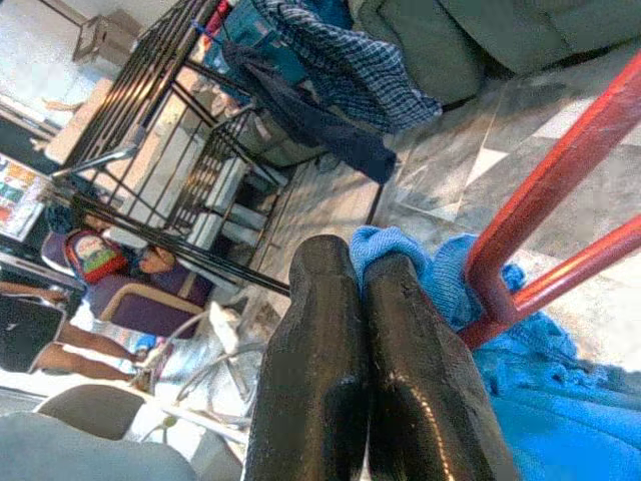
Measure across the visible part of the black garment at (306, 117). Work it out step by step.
Real span ≈ 38.2 cm
Endpoints: (226, 61), (390, 176)
Span in pixels = √((390 − 226)² + (176 − 61)²) = 200 px
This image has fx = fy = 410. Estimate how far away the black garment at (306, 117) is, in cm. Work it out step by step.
Depth = focal length × real span / span in pixels = 410 × 38.2 / 200 = 78.3 cm
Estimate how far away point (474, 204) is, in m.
1.114
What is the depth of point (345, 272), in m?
0.079
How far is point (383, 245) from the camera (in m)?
0.090
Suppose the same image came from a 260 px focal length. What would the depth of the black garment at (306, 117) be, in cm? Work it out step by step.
Depth = focal length × real span / span in pixels = 260 × 38.2 / 200 = 49.7 cm
